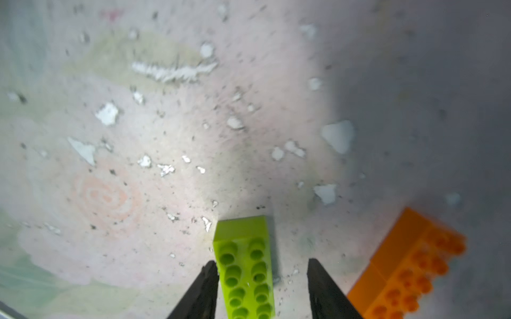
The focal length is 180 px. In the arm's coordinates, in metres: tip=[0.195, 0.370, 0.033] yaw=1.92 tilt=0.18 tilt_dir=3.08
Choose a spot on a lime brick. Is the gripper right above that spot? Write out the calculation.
Lime brick: at (246, 265)
Where the gripper would land: (258, 263)
Offset right in the image ≈ -0.007 m
Offset up in the image ≈ -0.002 m
Image right, in the arm's axes = (cos(yaw), sin(yaw)) = (cos(1.92), sin(1.92)) = (-0.342, 0.940)
Image up, in the arm's axes = (-sin(yaw), cos(yaw)) = (-0.940, -0.342)
Move = offset right × image right + offset up × image up = -0.007 × (-0.342, 0.940) + (-0.002) × (-0.940, -0.342) = (0.004, -0.006) m
New position = tip + move = (0.195, 0.370) + (0.004, -0.006) = (0.199, 0.364) m
Distance to move = √(0.004² + (-0.006)²) = 0.007 m
Lined up (within 0.02 m)? 0.007 < 0.02, so yes
